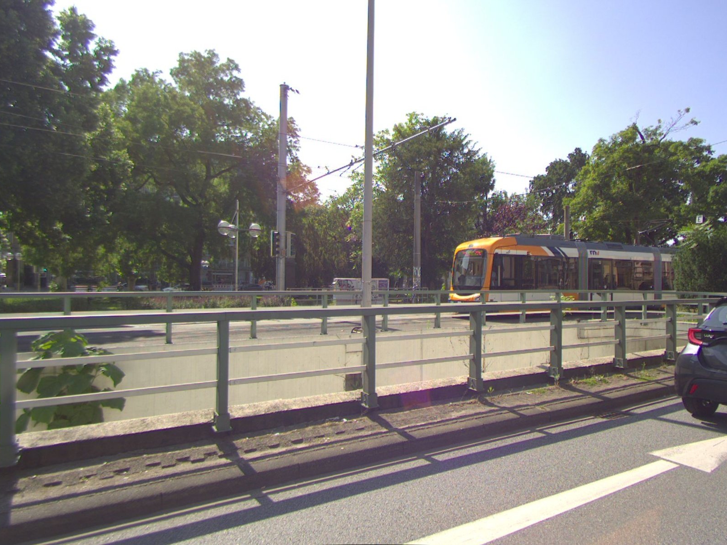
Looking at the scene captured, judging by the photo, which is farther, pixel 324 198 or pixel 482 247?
pixel 324 198

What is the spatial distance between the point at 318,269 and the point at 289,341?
35.8 meters

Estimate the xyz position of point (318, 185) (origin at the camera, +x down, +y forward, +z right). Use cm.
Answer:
(-657, 3522, -349)

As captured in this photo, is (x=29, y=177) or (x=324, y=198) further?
(x=324, y=198)

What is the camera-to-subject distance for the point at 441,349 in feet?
35.1

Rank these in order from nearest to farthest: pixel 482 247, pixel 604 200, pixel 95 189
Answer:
pixel 482 247
pixel 95 189
pixel 604 200

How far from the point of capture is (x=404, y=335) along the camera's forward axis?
1019 cm

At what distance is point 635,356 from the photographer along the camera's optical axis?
718 cm

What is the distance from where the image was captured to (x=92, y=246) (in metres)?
39.9

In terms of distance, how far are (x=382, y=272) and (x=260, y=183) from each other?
14300mm

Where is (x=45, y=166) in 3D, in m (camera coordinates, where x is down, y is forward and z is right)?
(-3.88, 17.40, -12.09)

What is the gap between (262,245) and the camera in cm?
4545

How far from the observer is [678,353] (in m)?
4.57

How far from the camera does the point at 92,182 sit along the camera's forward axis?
21.3m

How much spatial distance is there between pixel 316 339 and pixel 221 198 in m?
30.5

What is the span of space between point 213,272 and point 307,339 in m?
66.1

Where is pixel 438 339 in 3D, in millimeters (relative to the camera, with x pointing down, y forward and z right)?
(1554, 10643, 1803)

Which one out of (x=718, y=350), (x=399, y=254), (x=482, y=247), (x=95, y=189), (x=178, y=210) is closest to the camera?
(x=718, y=350)

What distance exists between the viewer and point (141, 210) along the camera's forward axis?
1169 inches

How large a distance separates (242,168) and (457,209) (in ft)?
54.9

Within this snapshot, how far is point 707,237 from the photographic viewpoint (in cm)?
1527

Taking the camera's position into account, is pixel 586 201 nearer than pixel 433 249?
No

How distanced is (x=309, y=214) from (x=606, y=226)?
29.5 meters
